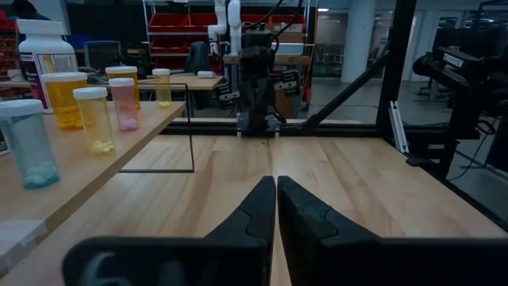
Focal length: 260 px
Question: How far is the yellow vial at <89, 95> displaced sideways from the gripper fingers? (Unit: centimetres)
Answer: left by 15.8cm

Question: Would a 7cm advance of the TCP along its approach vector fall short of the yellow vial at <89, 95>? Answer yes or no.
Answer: yes

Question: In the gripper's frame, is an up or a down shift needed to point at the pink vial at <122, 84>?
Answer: up

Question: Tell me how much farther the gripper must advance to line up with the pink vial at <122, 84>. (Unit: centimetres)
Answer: 20.6cm

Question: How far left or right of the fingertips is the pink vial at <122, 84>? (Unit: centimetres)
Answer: left by 16.5cm

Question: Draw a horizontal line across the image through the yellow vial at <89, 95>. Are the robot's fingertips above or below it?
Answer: below

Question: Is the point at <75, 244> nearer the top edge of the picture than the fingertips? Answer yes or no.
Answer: no

